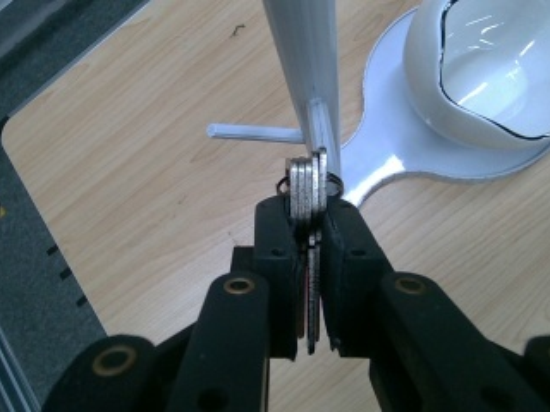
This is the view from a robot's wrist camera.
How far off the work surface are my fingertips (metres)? The tips are 0.214 m up.
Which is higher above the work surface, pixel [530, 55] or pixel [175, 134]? Pixel [530, 55] is higher.
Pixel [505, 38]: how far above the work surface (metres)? It's 0.025 m up.
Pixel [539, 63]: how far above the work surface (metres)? It's 0.025 m up.
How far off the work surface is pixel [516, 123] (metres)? Its height is 0.021 m.
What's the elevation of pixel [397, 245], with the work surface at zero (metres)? Its height is 0.000 m.
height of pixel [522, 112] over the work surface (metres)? Its height is 0.019 m.
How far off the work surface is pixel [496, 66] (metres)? Its height is 0.017 m.
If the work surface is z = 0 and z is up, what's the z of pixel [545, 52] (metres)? It's 0.031 m up.
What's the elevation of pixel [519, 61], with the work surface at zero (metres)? Its height is 0.019 m.
